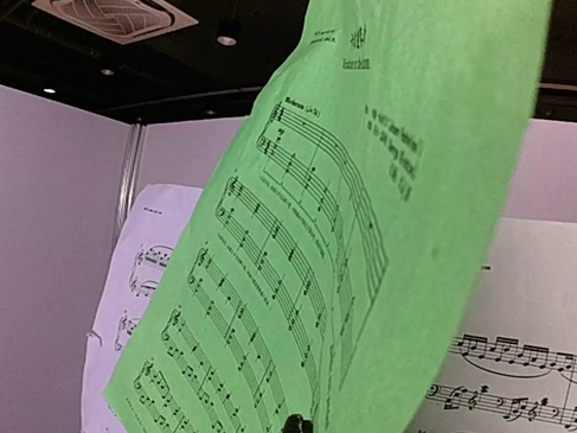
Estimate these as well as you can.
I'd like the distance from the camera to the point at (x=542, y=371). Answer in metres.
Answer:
0.118 metres.
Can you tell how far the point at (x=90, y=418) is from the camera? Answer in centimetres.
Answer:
25.5 centimetres.
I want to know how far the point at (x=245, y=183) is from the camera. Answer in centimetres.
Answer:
17.8 centimetres.
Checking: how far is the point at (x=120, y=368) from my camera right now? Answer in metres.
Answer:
0.244 metres.
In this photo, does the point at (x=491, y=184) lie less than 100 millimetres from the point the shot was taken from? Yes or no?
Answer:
Yes.
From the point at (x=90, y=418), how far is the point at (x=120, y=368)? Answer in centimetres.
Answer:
6.3 centimetres.
